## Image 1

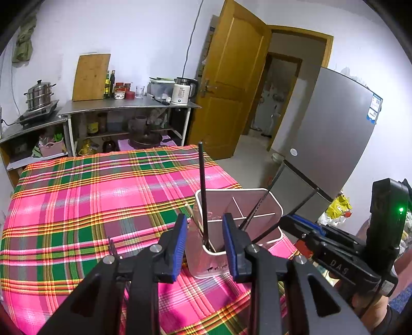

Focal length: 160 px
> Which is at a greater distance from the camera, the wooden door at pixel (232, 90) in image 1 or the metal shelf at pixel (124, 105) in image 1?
The wooden door, by depth.
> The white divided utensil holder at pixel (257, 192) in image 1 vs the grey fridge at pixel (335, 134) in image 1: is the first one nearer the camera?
yes
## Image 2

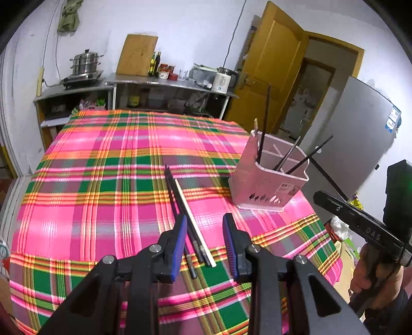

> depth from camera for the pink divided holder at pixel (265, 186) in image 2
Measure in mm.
Maybe 295 mm.
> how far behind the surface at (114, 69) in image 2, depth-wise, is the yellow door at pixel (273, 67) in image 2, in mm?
226 mm, approximately.
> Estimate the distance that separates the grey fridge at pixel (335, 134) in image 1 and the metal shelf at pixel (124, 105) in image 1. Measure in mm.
approx 1425 mm
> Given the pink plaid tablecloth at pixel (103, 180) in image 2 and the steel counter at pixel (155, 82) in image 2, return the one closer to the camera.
Looks like the pink plaid tablecloth.
